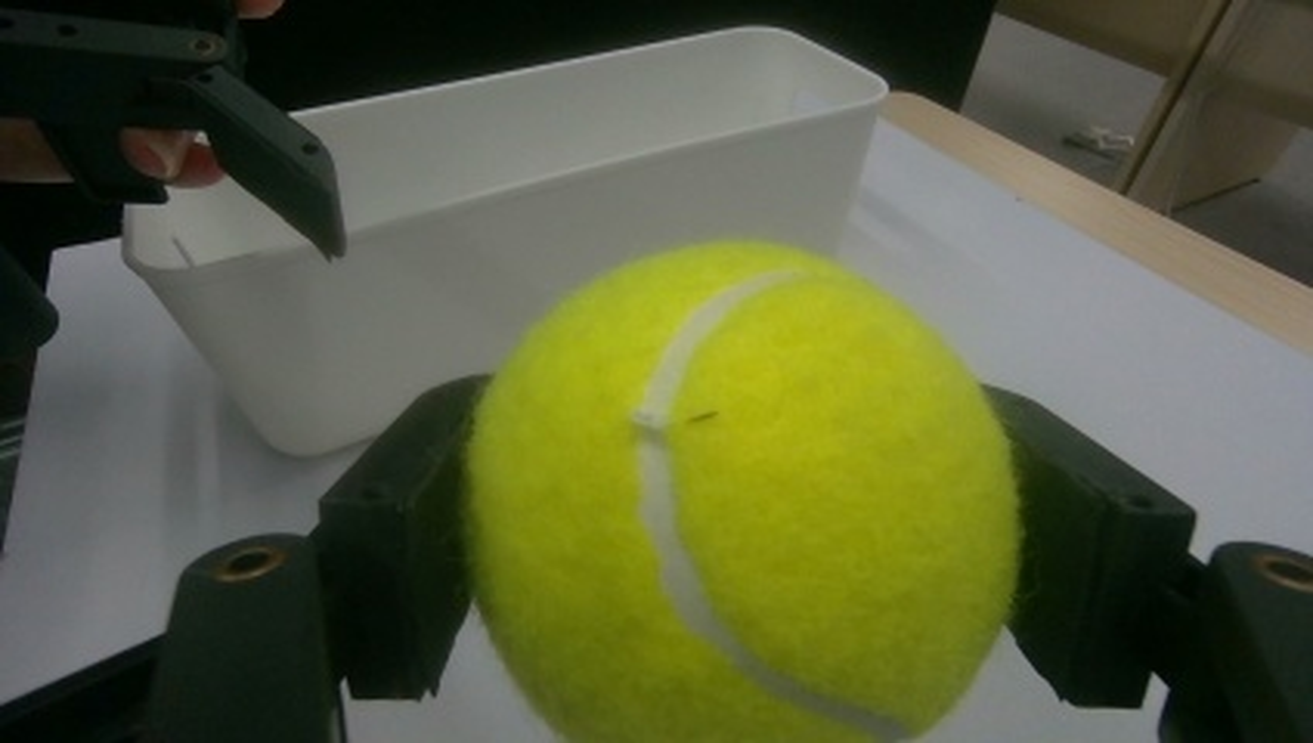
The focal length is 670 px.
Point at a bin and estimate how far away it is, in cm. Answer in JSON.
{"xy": [466, 233], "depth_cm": 21.8}
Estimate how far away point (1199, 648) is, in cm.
6.2
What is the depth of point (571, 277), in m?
0.25
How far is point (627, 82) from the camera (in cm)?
30.9
